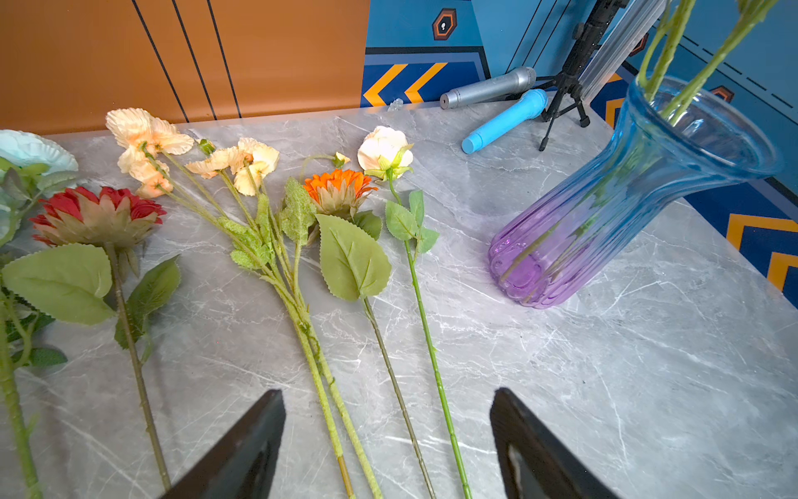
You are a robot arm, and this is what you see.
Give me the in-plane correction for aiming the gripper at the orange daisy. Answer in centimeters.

Left 5.5cm, up 0.1cm.

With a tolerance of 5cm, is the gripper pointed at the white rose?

Yes.

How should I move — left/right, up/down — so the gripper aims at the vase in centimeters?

Right 18.0cm, up 5.1cm.

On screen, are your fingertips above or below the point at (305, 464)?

Above.

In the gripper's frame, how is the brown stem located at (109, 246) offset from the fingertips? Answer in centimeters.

Left 26.3cm, down 3.1cm, forward 17.0cm.

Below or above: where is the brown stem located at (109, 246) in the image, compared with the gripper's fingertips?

Above.

